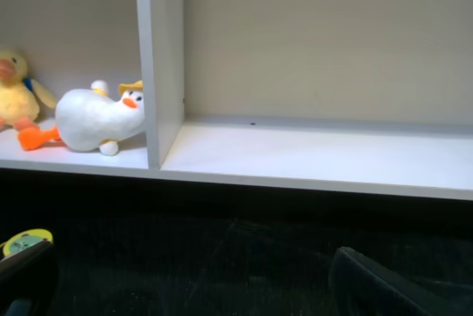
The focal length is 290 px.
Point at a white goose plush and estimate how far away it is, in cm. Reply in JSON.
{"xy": [95, 118], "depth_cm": 33.3}
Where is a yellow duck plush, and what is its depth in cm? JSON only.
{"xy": [6, 95], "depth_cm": 41.2}
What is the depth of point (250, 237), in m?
0.353
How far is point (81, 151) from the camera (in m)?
0.358
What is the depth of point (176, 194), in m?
0.437
